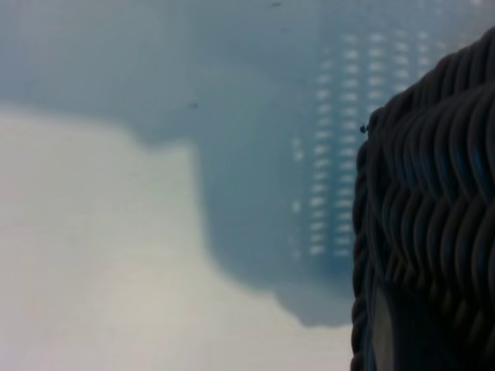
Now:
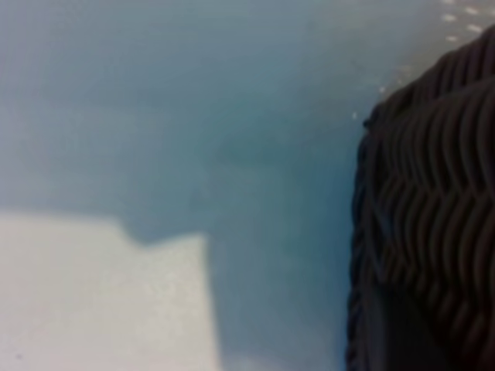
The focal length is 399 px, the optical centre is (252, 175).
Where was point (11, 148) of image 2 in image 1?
out of view
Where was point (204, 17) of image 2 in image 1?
out of view
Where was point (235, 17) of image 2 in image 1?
out of view
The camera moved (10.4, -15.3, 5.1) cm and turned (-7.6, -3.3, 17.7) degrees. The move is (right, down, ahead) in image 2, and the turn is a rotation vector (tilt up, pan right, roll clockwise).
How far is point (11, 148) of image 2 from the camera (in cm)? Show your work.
Match in image 1: out of view, so can't triangulate
Depth by eye ≈ 10.7 cm
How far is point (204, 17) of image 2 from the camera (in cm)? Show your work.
Match in image 1: out of view, so can't triangulate
Depth by eye ≈ 11.6 cm
